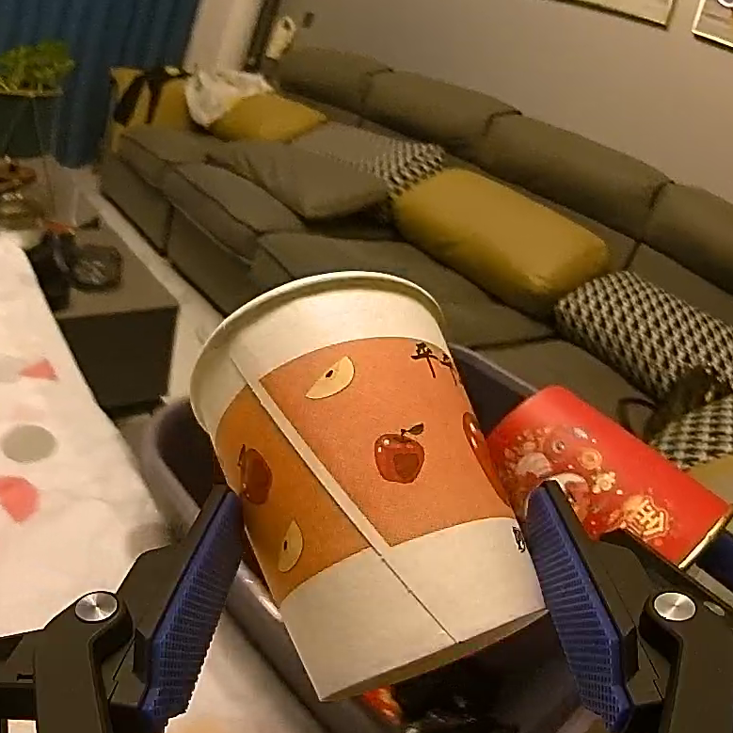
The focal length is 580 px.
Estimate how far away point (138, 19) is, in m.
2.568
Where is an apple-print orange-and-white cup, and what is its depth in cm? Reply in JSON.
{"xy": [364, 481], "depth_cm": 10.1}
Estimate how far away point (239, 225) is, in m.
1.556
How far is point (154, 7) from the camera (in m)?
2.597
